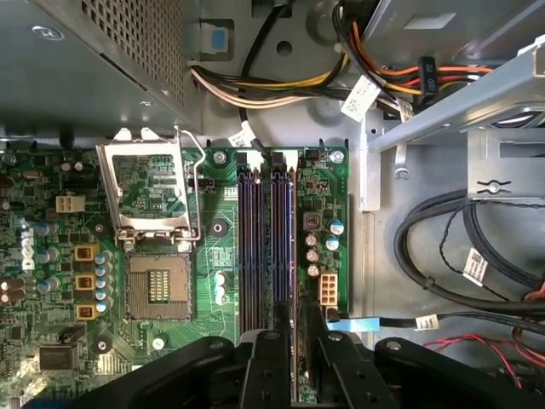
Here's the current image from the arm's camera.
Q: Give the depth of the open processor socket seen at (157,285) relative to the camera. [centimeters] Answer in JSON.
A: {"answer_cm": 21}
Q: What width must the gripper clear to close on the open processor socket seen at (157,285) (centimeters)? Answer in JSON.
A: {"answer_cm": 4}
